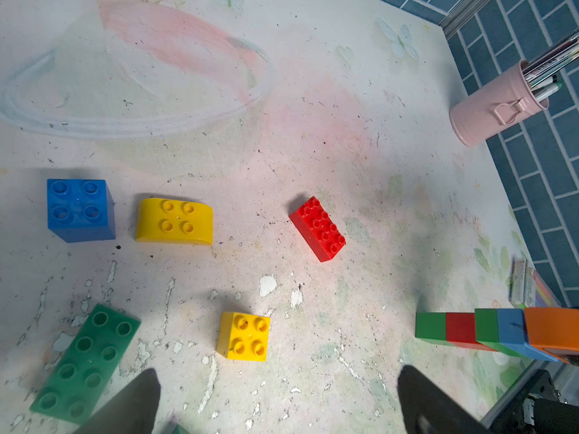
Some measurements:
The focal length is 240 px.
Taking depth into account, the spot at (366, 75) and the spot at (377, 263) are 306 millimeters apart.
Measured from the camera, the spot at (290, 287) is 254 millimeters away.
The spot at (453, 392) lies at roughly 326 millimeters from the camera.
The estimated depth of the spot at (55, 218) from the camera is 150 millimeters.
In this image, the depth of the spot at (401, 300) is roughly 325 millimeters.
